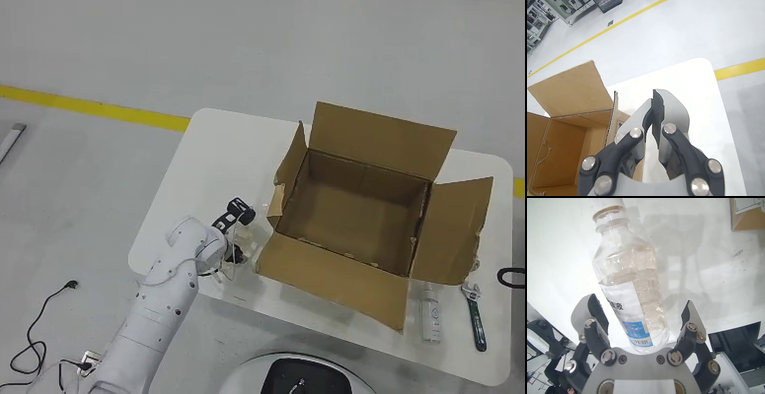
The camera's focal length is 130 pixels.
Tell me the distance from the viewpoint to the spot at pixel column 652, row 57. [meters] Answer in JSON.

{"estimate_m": 1.49}

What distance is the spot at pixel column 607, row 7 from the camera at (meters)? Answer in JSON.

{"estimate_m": 2.52}

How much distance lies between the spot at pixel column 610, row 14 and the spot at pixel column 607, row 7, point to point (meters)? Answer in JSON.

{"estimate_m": 0.18}

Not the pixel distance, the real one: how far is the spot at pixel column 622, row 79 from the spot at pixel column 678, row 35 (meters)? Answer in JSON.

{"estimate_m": 0.83}

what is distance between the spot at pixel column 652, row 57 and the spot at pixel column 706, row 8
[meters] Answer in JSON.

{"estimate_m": 0.85}

